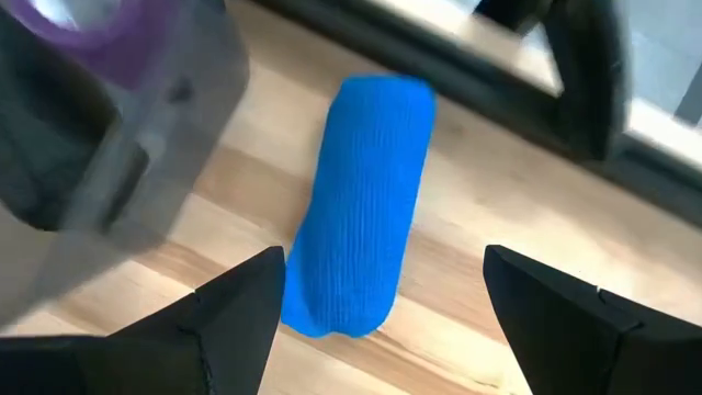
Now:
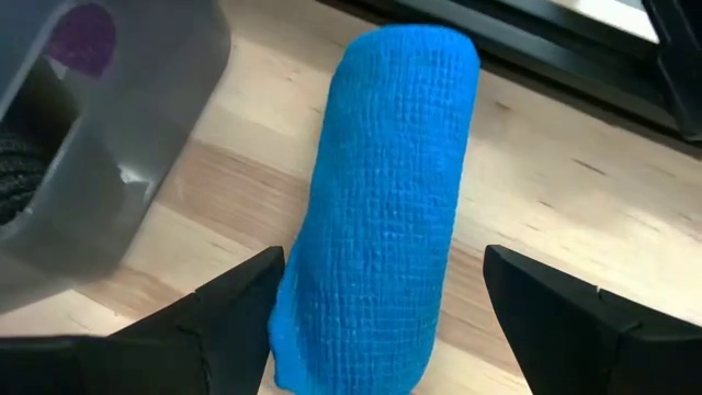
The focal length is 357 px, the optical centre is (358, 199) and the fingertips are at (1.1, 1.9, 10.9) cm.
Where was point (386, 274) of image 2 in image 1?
[363, 251]
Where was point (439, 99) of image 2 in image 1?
[406, 135]
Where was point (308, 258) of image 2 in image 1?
[310, 239]
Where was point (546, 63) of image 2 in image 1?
[486, 105]
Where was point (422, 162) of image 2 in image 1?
[393, 179]
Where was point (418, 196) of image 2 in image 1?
[389, 201]
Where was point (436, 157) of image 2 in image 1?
[402, 175]
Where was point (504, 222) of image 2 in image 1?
[452, 214]
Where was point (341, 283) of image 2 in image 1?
[332, 256]
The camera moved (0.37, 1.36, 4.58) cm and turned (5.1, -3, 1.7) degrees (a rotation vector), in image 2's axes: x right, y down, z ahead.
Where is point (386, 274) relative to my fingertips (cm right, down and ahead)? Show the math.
Match in image 1: (363, 251)
Lens distortion: small
Without the rotation = (363, 251) rotated by (-5.1, 3, -1.7) degrees = (384, 284)
Disparity in y = 284 − 274 = 10 px
Pixels from centre = 284 − 199 = 85 px
Depth = (focal length × move down − pixels from centre × move ahead) ÷ disparity = (357 × 1.36 − 85 × 4.58) ÷ 10 = (485.52 − 389.3) ÷ 10 = 96.22 ÷ 10 = 9.6 cm
Right of the camera = (x − centre x) × depth ÷ focal length = (386 − 358) × 9.6 ÷ 357 = 0.8 cm
Down from the camera = (y − centre y) × depth ÷ focal length = (274 − 199) × 9.6 ÷ 357 = 2.0 cm
Offset = (right, down, depth) − fingertips = (0.8, 2.0, 9.6) − (1.1, 1.9, 10.9) = (-0.3, 0.1, -1.3) cm
Between the fingers? yes
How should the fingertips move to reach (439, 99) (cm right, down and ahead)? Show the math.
Match in image 1: (406, 135)
Lens distortion: small
Without the rotation = (406, 135) rotated by (-5.1, 3, -1.7) degrees = (423, 165)
Disparity in y = 165 − 99 = 66 px
Pixels from centre = 165 − 199 = -34 px
Depth = (focal length × move down − pixels from centre × move ahead) ÷ disparity = (357 × 1.36 − (-34) × 4.58) ÷ 66 = (485.52 − (-155.72)) ÷ 66 = 641.24 ÷ 66 = 9.7 cm
Right of the camera = (x − centre x) × depth ÷ focal length = (439 − 358) × 9.7 ÷ 357 = 2.2 cm
Down from the camera = (y − centre y) × depth ÷ focal length = (99 − 199) × 9.7 ÷ 357 = -2.7 cm
Offset = (right, down, depth) − fingertips = (2.2, -2.7, 9.7) − (1.1, 1.9, 10.9) = (1.1, -4.6, -1.2) cm
Between the fingers? no
